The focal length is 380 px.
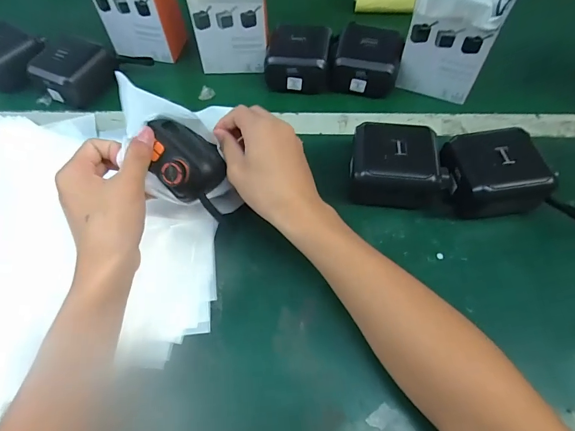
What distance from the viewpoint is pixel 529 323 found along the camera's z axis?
1.184 ft

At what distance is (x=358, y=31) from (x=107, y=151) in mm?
380

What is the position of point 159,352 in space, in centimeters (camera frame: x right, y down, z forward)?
(-12.1, 12.9, 35.3)

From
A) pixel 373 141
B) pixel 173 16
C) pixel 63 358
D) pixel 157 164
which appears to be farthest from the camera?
pixel 173 16

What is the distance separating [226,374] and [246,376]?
0.019 m

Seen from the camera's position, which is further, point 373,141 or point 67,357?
point 373,141

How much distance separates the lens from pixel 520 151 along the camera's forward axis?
405 mm

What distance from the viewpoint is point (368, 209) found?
429mm

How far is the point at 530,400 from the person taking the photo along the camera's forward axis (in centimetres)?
26.4

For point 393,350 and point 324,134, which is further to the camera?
point 324,134

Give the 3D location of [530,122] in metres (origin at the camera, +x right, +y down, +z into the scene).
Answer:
(0.315, -0.121, 0.500)

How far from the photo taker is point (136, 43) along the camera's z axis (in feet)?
1.853

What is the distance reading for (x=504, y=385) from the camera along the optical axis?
0.877 ft

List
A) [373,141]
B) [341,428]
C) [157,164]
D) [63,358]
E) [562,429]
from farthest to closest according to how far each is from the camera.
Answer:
[373,141] > [157,164] > [341,428] > [63,358] > [562,429]

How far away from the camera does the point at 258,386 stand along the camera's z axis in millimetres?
348

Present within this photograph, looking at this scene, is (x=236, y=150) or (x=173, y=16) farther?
(x=173, y=16)

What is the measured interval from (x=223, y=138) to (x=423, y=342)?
273 millimetres

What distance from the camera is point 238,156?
37.4 cm

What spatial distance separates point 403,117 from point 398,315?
297mm

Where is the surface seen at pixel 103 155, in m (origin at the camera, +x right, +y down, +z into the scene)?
(-0.175, -0.057, 0.353)

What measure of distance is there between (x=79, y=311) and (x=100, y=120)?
0.318 m

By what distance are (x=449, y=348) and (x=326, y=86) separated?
1.254ft

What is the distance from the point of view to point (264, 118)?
37.0 centimetres
